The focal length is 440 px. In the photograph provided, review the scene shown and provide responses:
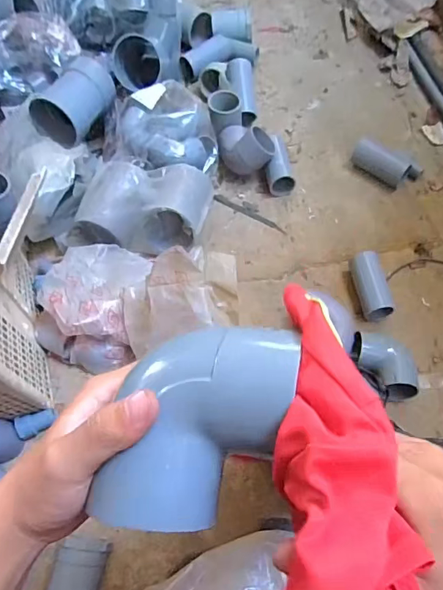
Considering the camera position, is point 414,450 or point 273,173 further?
point 273,173

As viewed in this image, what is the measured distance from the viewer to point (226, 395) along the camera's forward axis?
0.199 m

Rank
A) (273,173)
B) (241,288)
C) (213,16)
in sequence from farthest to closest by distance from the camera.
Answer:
(213,16)
(273,173)
(241,288)

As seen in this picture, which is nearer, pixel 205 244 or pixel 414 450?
pixel 414 450

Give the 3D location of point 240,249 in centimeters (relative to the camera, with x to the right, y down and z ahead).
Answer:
(4.2, -8.4, 89.4)

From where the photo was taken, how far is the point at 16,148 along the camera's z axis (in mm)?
865

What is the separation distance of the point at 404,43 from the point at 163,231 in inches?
33.53

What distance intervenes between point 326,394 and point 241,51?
3.740 ft

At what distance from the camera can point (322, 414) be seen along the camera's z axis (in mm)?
178

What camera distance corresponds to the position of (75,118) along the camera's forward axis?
92.4 centimetres

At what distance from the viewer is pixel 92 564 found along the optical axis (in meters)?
0.588

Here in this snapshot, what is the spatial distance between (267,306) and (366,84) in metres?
0.677

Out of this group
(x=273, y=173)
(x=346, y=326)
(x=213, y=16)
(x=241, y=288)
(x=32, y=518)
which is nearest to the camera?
(x=32, y=518)

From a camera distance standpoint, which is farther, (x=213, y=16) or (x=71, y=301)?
(x=213, y=16)

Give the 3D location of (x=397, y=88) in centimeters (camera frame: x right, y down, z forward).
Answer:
(43.5, -49.6, 112.3)

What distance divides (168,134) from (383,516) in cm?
88.2

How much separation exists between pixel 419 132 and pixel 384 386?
665mm

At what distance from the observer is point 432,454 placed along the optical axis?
0.189 m

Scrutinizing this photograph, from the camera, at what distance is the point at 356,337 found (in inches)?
28.50

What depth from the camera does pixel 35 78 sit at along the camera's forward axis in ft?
3.304

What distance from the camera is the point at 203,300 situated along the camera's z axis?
2.234 ft

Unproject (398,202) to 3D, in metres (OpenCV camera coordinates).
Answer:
(0.379, -0.192, 0.939)

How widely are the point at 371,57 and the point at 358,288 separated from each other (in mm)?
703
